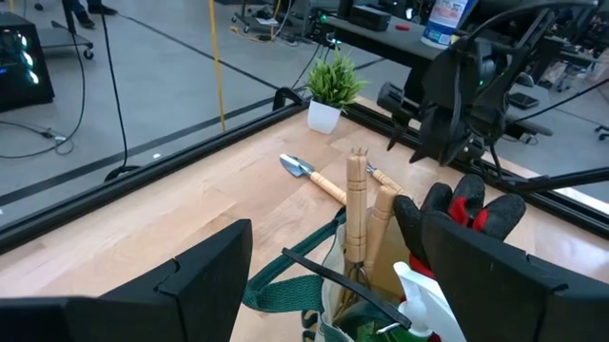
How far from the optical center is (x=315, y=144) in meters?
0.633

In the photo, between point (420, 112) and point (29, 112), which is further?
point (29, 112)

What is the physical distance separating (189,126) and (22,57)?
39.65 inches

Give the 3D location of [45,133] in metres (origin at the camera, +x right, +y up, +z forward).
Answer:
(-1.518, 0.235, 1.768)

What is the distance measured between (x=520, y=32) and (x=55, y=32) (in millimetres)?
3383

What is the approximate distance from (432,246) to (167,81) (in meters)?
2.958

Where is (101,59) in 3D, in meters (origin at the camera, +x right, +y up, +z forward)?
(-1.818, 1.015, 2.696)

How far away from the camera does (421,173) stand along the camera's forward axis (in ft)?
2.080

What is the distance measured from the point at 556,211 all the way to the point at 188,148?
0.715 metres

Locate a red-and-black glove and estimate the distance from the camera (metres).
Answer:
(465, 205), 0.251 metres

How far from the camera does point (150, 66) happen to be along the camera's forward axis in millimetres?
2802

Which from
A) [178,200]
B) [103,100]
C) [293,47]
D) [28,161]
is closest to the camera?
[178,200]

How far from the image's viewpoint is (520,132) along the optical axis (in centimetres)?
89.5

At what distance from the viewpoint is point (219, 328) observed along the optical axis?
0.257 feet

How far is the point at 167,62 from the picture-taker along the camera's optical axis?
2.967 m

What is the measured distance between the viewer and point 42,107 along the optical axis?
1.957 m

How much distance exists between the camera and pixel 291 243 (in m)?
0.413

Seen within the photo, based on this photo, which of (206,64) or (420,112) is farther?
(206,64)
